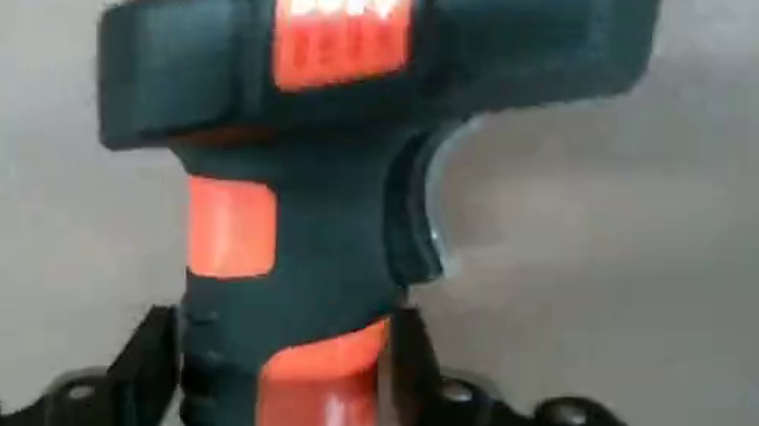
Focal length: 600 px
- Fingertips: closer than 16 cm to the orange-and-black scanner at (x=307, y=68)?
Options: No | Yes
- Yes
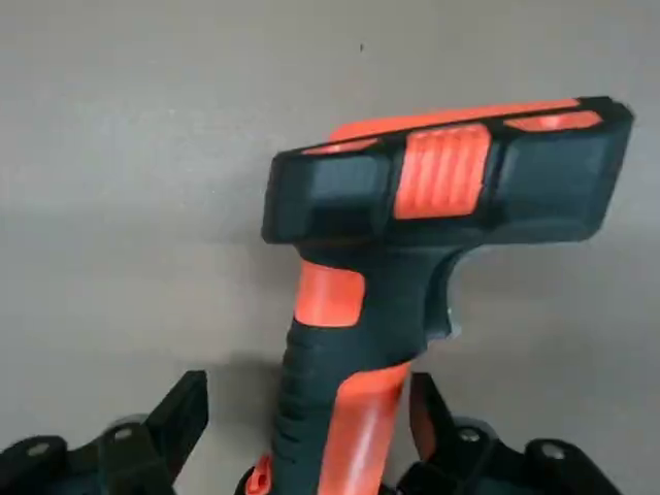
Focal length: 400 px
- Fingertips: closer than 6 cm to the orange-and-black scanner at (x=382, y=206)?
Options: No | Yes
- No
